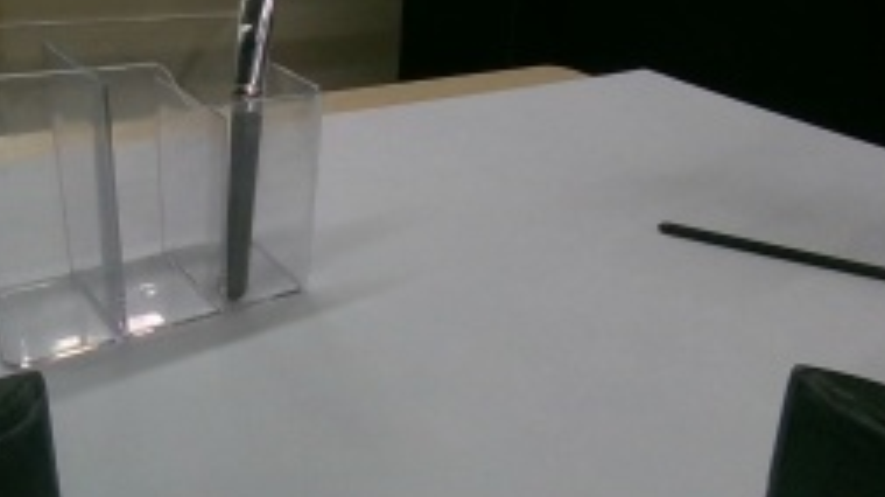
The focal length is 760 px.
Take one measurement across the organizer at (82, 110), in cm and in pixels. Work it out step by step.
True size ≈ 11.4 cm
Edges: (106, 23), (169, 328)
Size in the image = √((169 − 106)² + (328 − 23)²) = 311 px
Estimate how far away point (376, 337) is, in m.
0.302
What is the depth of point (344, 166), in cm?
44.5
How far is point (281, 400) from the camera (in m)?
0.265
